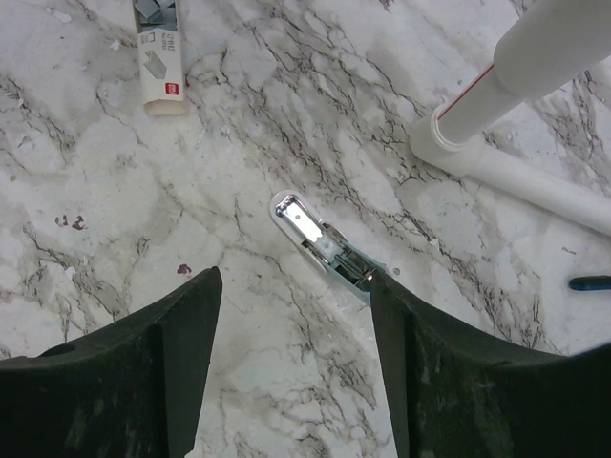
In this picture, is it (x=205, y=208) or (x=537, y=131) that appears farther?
(x=537, y=131)

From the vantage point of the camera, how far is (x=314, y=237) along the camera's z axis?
0.867 ft

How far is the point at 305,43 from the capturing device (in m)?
0.288

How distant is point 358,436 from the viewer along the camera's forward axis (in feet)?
0.887

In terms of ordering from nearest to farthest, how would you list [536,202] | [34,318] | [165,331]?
[165,331]
[34,318]
[536,202]

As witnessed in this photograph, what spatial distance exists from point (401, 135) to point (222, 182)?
141 mm

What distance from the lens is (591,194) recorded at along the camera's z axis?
284 mm

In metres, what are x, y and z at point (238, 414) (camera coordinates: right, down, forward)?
(-0.050, 0.129, 0.262)

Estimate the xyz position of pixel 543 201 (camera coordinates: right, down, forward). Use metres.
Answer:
(0.180, -0.023, 0.283)

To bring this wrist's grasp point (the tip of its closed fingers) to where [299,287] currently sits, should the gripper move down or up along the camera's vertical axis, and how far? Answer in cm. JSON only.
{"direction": "down", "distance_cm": 2.1}

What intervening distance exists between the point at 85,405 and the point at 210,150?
233 millimetres

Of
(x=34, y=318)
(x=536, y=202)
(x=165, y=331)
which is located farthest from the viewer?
(x=536, y=202)

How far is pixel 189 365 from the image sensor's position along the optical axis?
112 millimetres

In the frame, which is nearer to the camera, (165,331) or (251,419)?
(165,331)

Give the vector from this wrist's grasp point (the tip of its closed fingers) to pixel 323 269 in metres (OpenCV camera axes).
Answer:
(0.016, 0.006, 0.105)

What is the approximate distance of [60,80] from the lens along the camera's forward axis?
265 millimetres

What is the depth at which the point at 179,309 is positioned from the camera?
0.342 ft

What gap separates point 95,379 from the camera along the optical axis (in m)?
0.064

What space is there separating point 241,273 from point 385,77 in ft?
0.616

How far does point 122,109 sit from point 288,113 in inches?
4.74

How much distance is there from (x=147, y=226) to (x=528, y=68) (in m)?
0.242

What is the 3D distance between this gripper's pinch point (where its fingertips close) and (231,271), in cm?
13.0

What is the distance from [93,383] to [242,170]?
0.224m

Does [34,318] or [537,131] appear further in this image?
[537,131]

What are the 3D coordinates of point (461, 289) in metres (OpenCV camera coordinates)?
(0.118, 0.045, 0.287)

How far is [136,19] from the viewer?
260mm

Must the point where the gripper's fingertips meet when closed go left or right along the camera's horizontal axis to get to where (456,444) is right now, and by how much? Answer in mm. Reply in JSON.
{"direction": "right", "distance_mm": 34}
